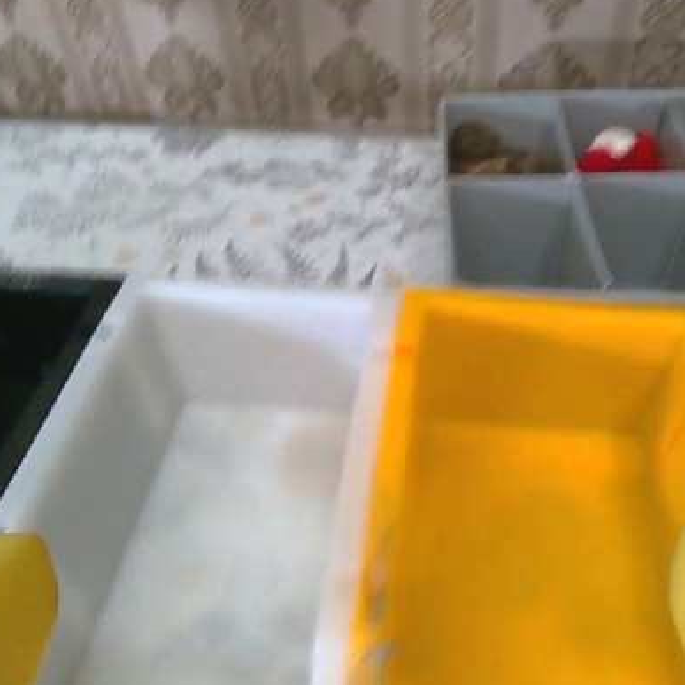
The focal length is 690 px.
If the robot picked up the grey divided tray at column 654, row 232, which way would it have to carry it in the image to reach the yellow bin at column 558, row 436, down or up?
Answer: Down.
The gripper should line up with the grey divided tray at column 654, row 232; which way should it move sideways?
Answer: Right.
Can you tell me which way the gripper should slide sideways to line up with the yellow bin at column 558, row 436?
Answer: Right.
